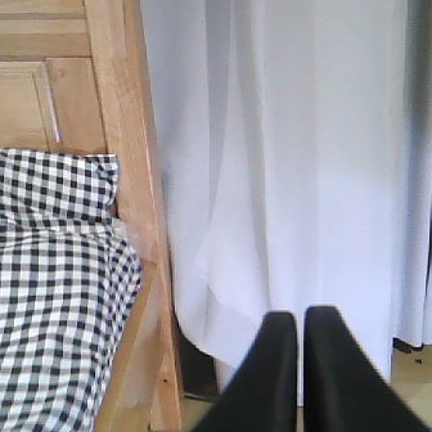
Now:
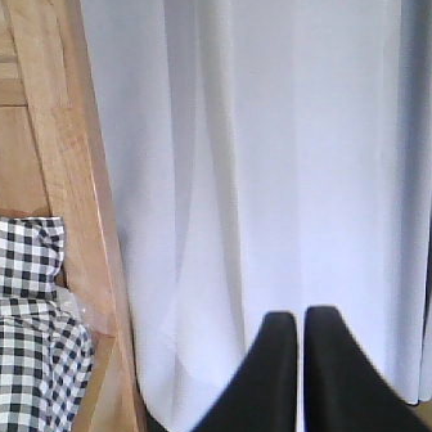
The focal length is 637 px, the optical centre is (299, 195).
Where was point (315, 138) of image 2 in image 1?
[332, 94]
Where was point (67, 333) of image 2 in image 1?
[120, 251]
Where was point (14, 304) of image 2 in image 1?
[77, 224]
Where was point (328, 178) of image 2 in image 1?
[343, 129]
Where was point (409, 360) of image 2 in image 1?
[413, 305]
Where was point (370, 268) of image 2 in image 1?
[379, 211]
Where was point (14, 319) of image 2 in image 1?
[79, 234]
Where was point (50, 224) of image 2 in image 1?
[107, 160]
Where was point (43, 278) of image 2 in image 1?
[100, 205]
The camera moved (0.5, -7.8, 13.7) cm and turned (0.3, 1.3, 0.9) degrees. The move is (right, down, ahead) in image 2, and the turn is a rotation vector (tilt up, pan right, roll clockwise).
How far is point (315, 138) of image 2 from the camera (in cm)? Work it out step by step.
Same point in image 1: (332, 94)
Lens distortion: small
With the camera's turn undone = (332, 94) rotated by (-0.3, -1.3, -0.9) degrees = (316, 97)
Parallax in y = 97 − 138 = -41 px
Pixels from centre = 97 − 195 = -98 px
Depth = (focal length × move down − pixels from centre × move ahead) / parallax = (637 × (-7.8) − (-98) × 13.7) / (-41) = (-4968.6 − (-1342.6)) / (-41) = -3626 / (-41) = 88.4 cm
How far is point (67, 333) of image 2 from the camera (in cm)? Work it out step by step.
Same point in image 1: (120, 251)
Lens distortion: small
With the camera's turn undone = (120, 251) rotated by (-0.3, -1.3, -0.9) degrees = (105, 258)
Parallax in y = 258 − 333 = -75 px
Pixels from centre = 258 − 195 = 63 px
Depth = (focal length × move down − pixels from centre × move ahead) / parallax = (637 × (-7.8) − 63 × 13.7) / (-75) = (-4968.6 − 863.1) / (-75) = -5831.7 / (-75) = 77.8 cm
